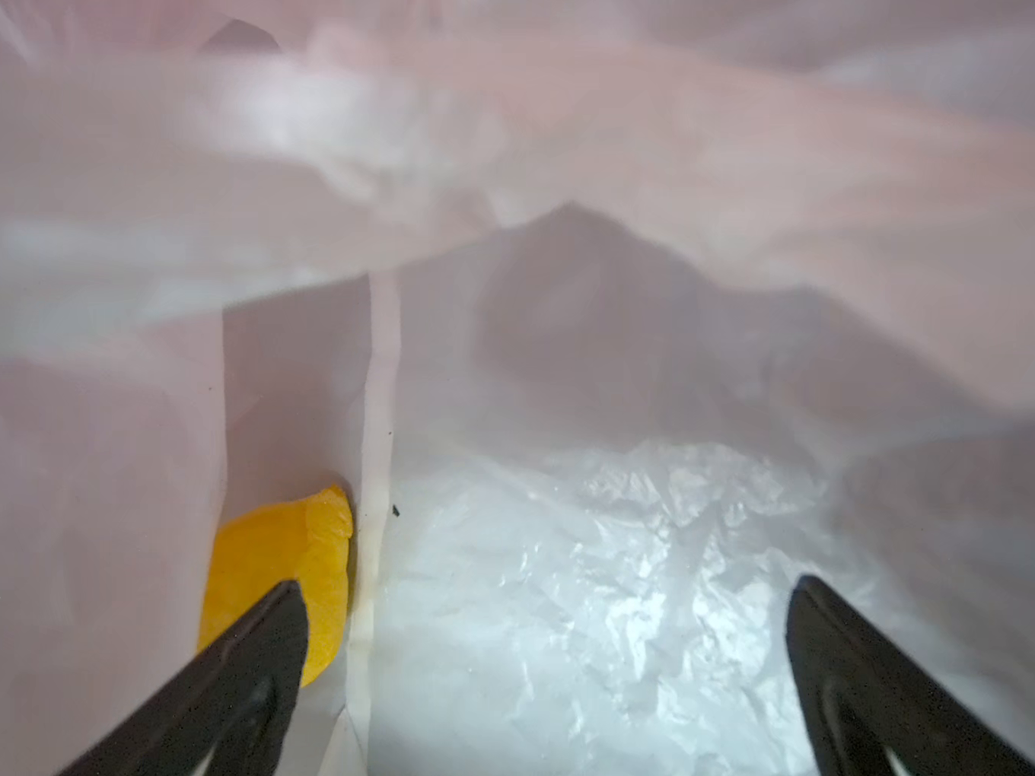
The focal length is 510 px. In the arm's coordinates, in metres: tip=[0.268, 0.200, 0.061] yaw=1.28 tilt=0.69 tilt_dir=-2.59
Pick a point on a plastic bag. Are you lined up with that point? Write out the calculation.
Plastic bag: at (659, 439)
Going straight down, the gripper lands at: (634, 509)
Error right in the image ≈ 0.007 m
Error up in the image ≈ 0.019 m
Image right, in the arm's axes = (cos(yaw), sin(yaw)) = (cos(1.28), sin(1.28)) = (0.287, 0.958)
Image up, in the arm's axes = (-sin(yaw), cos(yaw)) = (-0.958, 0.287)
Move = error right · image right + error up · image up = 0.007 · (0.287, 0.958) + 0.019 · (-0.958, 0.287) = (-0.016, 0.012) m
New position = tip + move = (0.268, 0.200) + (-0.016, 0.012) = (0.252, 0.212) m
Distance to move = √((-0.016)² + 0.012²) = 0.02000 m
Lined up (within 0.02 m)? 0.02000 ≥ 0.02, so no
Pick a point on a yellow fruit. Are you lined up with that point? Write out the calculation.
Yellow fruit: at (284, 541)
Going straight down, the gripper lands at: (634, 509)
Error right in the image ≈ -0.115 m
Error up in the image ≈ -0.024 m
Image right, in the arm's axes = (cos(yaw), sin(yaw)) = (cos(1.28), sin(1.28)) = (0.287, 0.958)
Image up, in the arm's axes = (-sin(yaw), cos(yaw)) = (-0.958, 0.287)
Move = error right · image right + error up · image up = -0.115 · (0.287, 0.958) + (-0.024) · (-0.958, 0.287) = (-0.010, -0.117) m
New position = tip + move = (0.268, 0.200) + (-0.010, -0.117) = (0.258, 0.083) m
Distance to move = √((-0.010)² + (-0.117)²) = 0.117 m
Lined up (within 0.02 m)? 0.117 ≥ 0.02, so no
